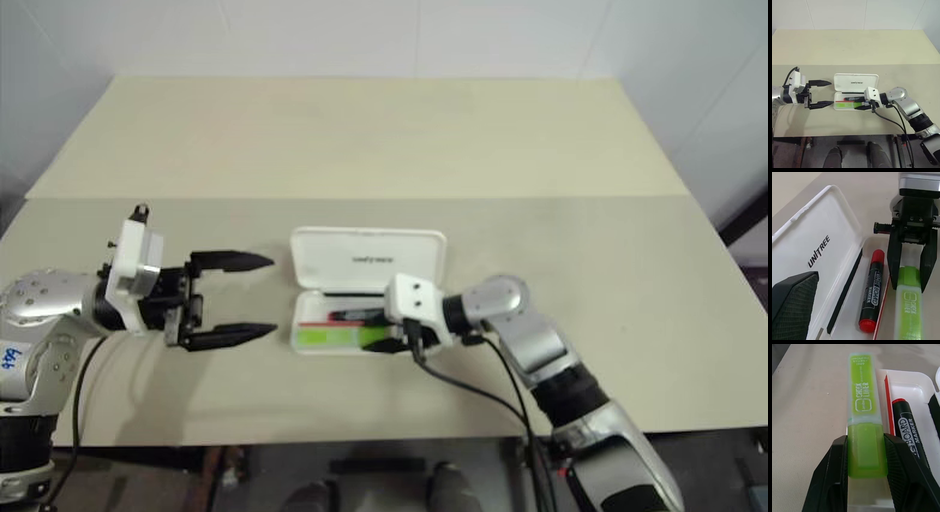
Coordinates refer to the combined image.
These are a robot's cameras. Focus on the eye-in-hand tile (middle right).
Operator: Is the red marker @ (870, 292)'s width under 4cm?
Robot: yes
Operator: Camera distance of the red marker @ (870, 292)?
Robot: 23.6cm
